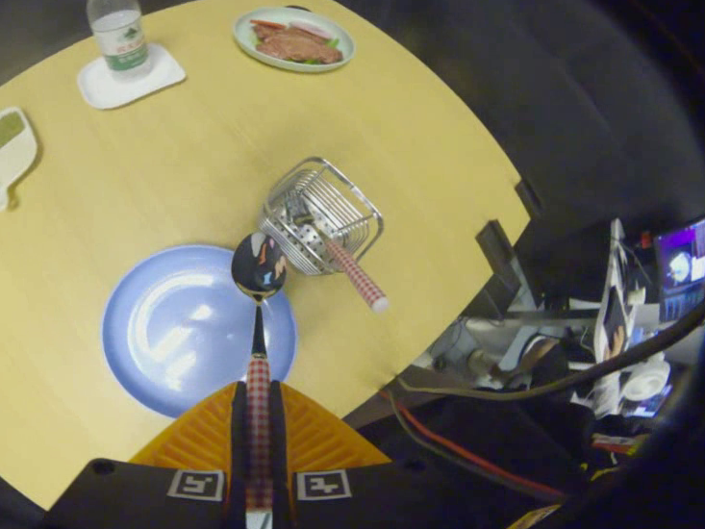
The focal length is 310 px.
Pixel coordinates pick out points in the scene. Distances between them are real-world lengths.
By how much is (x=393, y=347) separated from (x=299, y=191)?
0.832ft

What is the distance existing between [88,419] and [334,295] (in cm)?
35.6

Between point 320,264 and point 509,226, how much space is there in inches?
15.27

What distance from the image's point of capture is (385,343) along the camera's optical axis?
393mm

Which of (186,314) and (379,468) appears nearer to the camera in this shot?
(379,468)

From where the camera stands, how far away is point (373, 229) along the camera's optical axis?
40.1 centimetres

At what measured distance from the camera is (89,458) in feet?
0.713

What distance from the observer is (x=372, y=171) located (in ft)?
1.354

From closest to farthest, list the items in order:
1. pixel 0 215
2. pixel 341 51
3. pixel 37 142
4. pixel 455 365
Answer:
pixel 0 215
pixel 37 142
pixel 341 51
pixel 455 365

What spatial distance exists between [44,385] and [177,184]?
33.5 centimetres

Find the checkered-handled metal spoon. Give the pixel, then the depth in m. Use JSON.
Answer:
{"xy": [258, 264], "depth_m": 0.190}

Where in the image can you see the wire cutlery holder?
(320,217)

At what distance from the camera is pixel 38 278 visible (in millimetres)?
223

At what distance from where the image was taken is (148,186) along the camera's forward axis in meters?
0.292

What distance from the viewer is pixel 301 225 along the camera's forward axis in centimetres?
35.4

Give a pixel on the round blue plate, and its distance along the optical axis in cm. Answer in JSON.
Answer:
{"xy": [182, 338], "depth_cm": 28.9}

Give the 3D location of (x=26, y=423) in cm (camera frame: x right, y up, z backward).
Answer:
(-39.1, -25.1, -18.1)

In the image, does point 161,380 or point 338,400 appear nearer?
point 161,380

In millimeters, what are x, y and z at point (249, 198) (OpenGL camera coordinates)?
(-116, 88, -342)

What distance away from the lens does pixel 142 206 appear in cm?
28.7
